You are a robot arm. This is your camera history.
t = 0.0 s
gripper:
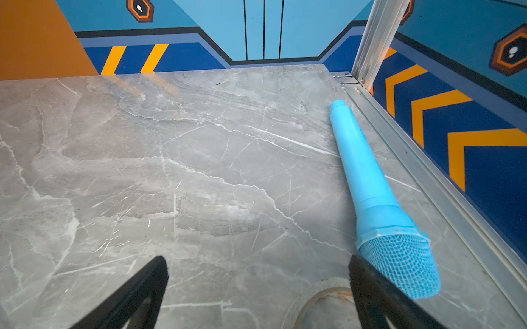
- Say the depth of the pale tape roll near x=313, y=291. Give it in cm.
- 13.2 centimetres
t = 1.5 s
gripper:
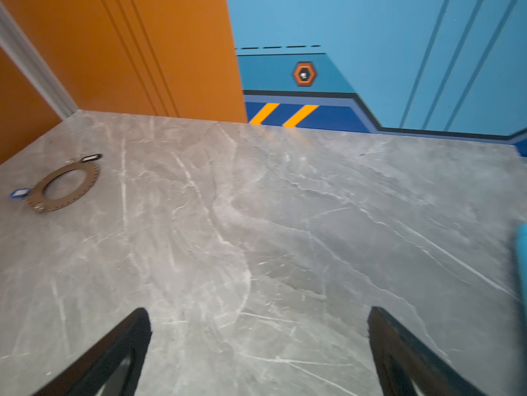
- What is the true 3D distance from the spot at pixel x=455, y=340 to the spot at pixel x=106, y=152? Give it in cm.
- 69.6 centimetres
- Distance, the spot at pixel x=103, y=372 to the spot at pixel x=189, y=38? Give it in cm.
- 51.4 centimetres
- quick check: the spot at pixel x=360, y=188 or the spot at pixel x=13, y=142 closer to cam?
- the spot at pixel x=360, y=188
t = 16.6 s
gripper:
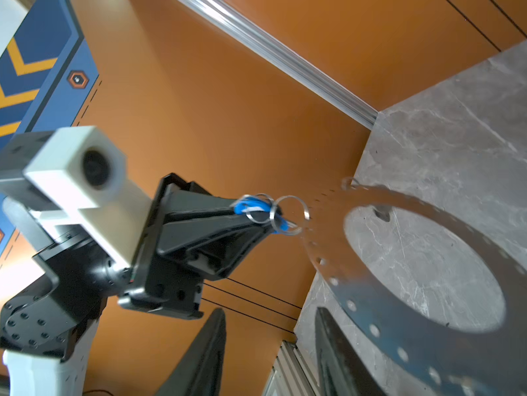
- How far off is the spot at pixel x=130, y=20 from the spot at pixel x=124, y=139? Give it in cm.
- 29.7 centimetres
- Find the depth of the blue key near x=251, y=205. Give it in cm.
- 14.2 centimetres
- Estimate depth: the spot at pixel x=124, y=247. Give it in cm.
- 15.5 centimetres
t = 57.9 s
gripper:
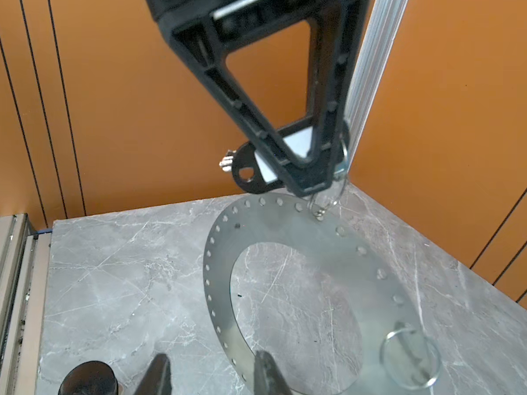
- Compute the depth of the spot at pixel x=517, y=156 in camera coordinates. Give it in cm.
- 53.9 centimetres
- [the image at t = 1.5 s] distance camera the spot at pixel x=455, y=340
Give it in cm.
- 23.9 centimetres
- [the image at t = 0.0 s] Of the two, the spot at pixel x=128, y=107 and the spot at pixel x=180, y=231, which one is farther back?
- the spot at pixel x=128, y=107
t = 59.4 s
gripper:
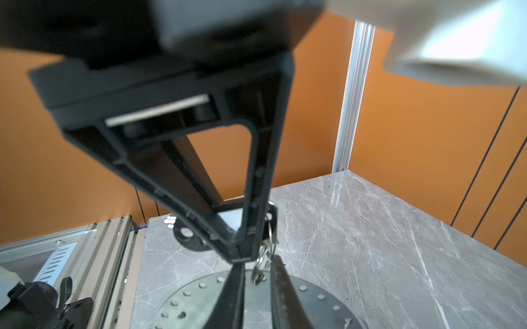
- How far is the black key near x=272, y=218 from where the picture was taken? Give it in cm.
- 8.4 centimetres
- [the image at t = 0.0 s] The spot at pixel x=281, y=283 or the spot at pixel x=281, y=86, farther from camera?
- the spot at pixel x=281, y=86
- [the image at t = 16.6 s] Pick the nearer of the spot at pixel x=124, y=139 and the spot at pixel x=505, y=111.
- the spot at pixel x=505, y=111
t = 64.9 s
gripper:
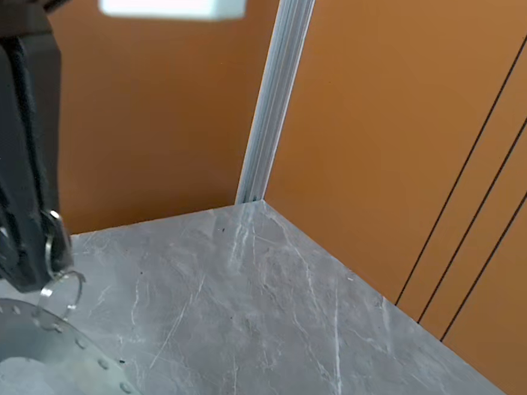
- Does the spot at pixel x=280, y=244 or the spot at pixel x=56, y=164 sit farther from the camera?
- the spot at pixel x=280, y=244
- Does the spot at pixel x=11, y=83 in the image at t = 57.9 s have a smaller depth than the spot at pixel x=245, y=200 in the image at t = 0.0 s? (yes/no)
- no
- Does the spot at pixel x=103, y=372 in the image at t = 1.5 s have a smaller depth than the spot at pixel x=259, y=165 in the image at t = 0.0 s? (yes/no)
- yes
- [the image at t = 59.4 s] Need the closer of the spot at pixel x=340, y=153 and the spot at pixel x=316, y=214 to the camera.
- the spot at pixel x=316, y=214
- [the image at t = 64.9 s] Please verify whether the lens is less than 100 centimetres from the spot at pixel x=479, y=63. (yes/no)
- yes
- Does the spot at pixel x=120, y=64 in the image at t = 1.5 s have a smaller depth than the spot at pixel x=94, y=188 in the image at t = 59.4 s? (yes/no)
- no
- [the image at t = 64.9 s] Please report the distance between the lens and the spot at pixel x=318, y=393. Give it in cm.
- 50.4 centimetres
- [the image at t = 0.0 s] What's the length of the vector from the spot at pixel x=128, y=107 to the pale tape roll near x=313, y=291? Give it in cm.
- 36.7 centimetres
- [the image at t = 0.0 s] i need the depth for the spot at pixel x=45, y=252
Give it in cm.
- 17.1 centimetres
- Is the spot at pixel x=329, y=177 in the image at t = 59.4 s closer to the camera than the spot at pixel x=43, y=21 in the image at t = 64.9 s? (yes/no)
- no
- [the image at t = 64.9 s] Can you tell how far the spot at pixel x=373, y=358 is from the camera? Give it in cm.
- 58.4 centimetres
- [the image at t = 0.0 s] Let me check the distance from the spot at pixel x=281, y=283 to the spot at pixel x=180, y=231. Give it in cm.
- 10.4 centimetres
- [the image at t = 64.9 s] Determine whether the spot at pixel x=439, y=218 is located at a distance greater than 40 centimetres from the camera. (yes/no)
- yes
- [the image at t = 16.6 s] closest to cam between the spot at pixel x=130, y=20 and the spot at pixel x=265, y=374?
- the spot at pixel x=130, y=20
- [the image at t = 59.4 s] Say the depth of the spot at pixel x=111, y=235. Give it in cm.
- 44.2 centimetres
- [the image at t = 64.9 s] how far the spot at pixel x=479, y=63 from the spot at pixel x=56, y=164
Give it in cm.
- 57.1 centimetres
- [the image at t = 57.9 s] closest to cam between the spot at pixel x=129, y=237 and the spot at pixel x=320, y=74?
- the spot at pixel x=320, y=74
